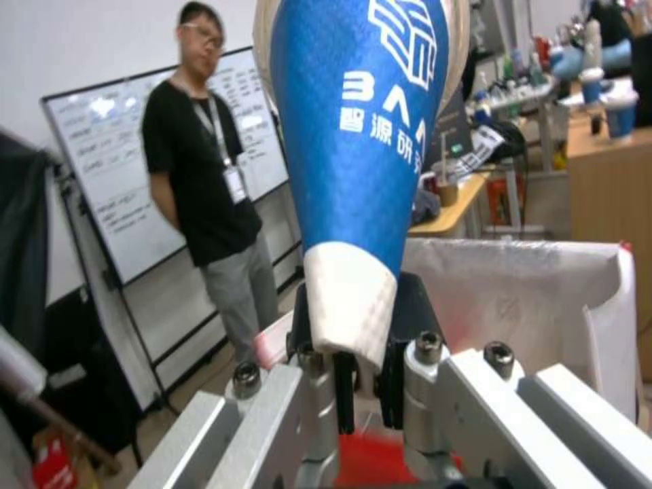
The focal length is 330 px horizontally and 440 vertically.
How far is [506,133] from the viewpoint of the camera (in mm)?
1512

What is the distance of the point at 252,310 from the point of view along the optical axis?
1.621 m

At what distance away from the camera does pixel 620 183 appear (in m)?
1.129

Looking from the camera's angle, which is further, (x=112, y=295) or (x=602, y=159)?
(x=112, y=295)

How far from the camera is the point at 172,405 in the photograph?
2183mm

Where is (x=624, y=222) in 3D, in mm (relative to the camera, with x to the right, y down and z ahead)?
(1049, -67, 1153)

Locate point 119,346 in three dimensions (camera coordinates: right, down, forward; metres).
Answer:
(-1.315, 0.476, 2.112)

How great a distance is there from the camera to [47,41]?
1.854m

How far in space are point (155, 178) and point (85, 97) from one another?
36.84 inches

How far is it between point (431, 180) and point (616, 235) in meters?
0.660

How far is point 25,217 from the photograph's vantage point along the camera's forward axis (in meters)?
0.875

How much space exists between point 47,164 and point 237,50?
1.828m

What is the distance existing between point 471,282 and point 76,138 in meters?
2.215

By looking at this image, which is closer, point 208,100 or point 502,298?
point 502,298

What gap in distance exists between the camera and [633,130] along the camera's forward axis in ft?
3.818

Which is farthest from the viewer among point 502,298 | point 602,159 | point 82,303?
point 82,303

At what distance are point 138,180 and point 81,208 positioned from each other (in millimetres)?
321

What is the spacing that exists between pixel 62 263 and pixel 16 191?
1385 millimetres

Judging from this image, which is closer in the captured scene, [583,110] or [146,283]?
[583,110]

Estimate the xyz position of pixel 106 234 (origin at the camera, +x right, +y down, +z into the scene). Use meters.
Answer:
(-1.302, -0.058, 1.966)

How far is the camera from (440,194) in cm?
129.5

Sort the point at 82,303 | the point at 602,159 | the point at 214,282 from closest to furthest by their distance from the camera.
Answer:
the point at 602,159, the point at 214,282, the point at 82,303

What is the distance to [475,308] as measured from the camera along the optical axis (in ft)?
1.195
